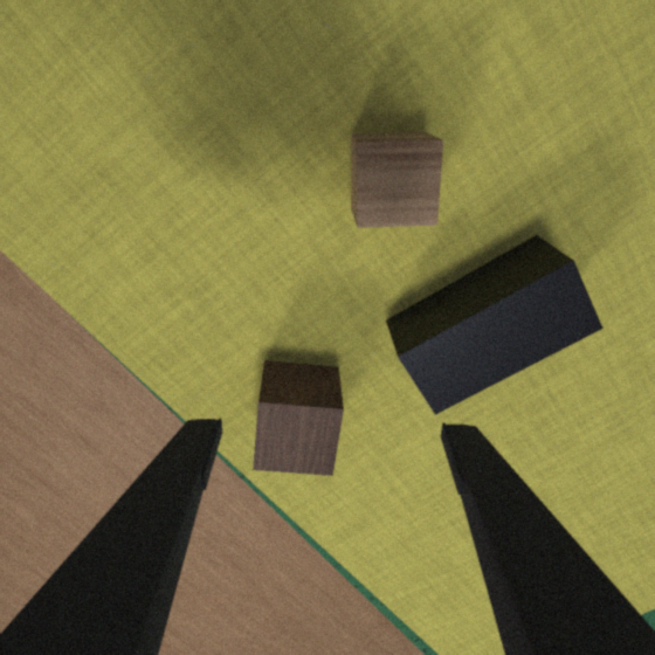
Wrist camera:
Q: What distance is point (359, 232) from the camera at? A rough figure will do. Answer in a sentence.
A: Along the camera's viewing axis, point (359, 232) is 26 cm out.
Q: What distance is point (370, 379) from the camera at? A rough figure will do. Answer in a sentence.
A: Along the camera's viewing axis, point (370, 379) is 29 cm out.
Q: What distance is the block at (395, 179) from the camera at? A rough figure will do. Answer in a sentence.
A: Along the camera's viewing axis, the block at (395, 179) is 21 cm out.
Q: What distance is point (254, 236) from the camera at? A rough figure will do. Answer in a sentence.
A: Along the camera's viewing axis, point (254, 236) is 25 cm out.
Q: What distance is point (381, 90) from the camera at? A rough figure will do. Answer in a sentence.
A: Along the camera's viewing axis, point (381, 90) is 23 cm out.
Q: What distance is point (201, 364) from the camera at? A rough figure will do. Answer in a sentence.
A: Along the camera's viewing axis, point (201, 364) is 28 cm out.
